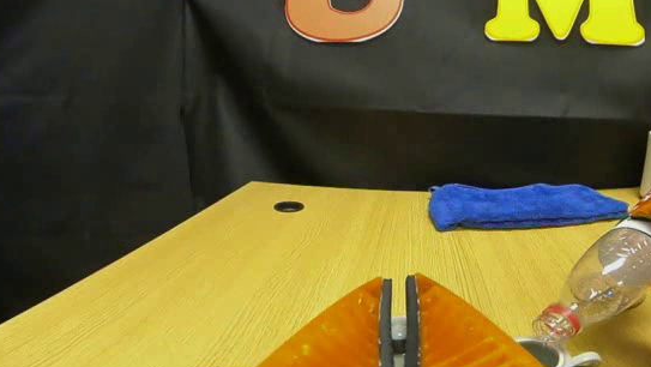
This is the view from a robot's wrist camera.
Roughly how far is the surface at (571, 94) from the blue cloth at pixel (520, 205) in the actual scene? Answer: 27.9 cm
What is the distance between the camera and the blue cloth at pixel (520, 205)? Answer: 56.2 cm
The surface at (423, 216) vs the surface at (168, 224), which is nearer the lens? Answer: the surface at (423, 216)
